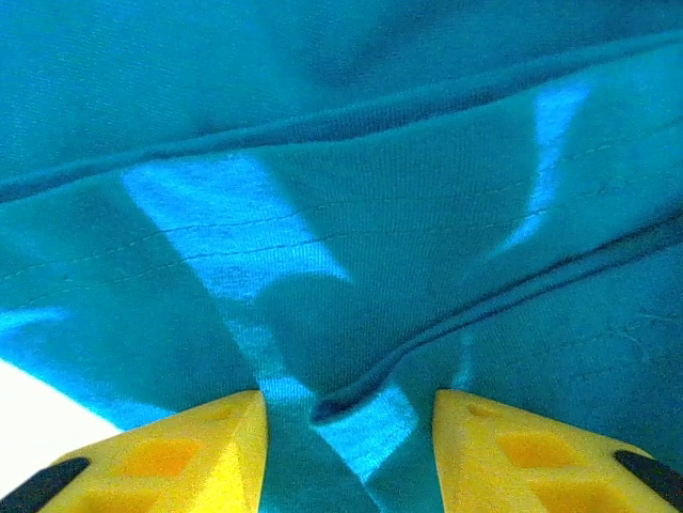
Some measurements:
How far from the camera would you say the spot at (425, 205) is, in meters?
About 0.076 m from the camera.
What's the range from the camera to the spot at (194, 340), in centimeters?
Roughly 8.8 cm.
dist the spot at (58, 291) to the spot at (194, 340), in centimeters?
Approximately 2.8 cm.
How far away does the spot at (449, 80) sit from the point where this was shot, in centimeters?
That's 7.4 cm.
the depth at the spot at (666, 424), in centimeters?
9.0 cm.
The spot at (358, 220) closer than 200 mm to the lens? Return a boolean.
True
